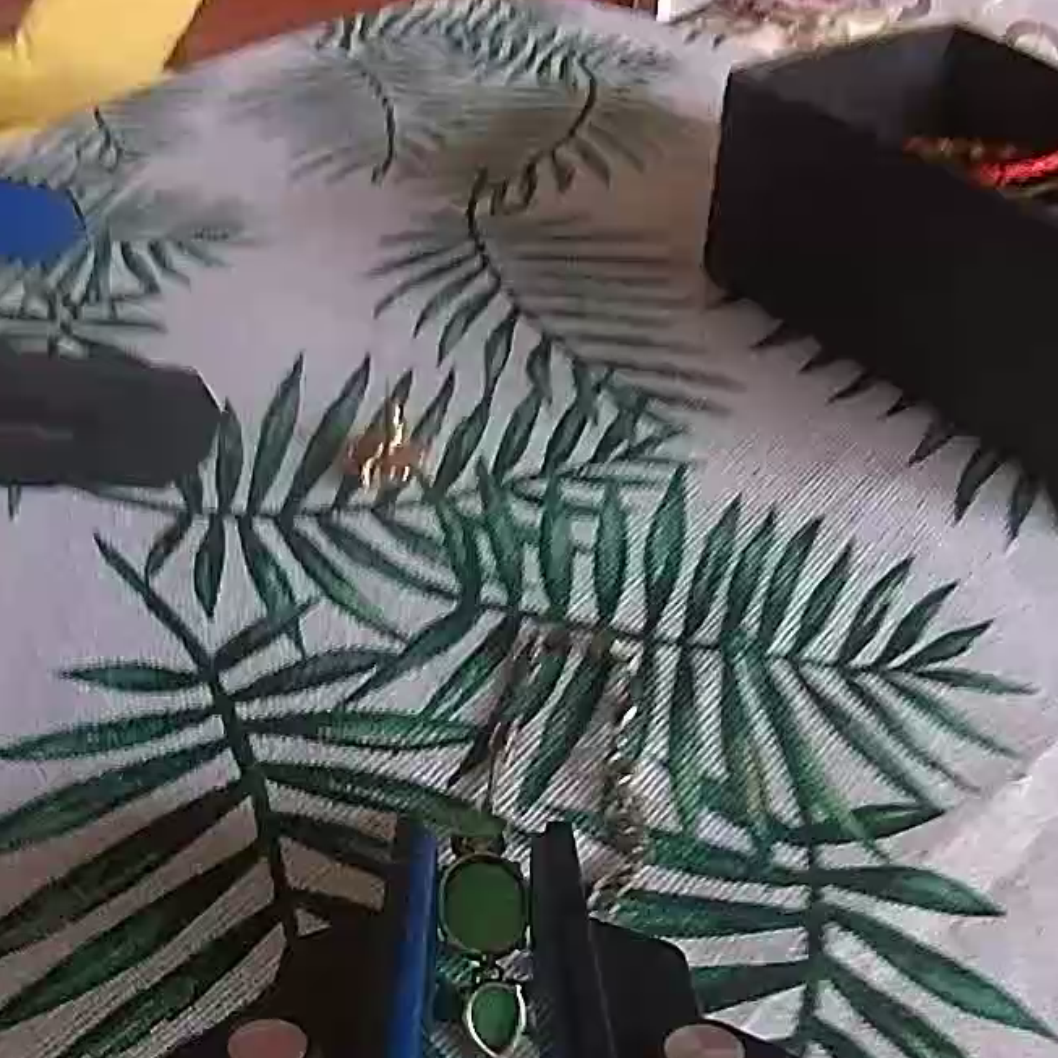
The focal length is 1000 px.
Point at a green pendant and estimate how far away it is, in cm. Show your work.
Pixel: (483, 887)
Endpoints: (484, 854), (484, 958)
Size in pixels = 958 - 854 = 104 px
Actual size ≈ 1.3 cm
Depth = focal length × actual size / size in pixels = 1000 × 1.3 / 104 = 12.5 cm
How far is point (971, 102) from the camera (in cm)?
25.4
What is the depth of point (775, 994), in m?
0.125
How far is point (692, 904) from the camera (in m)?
0.134
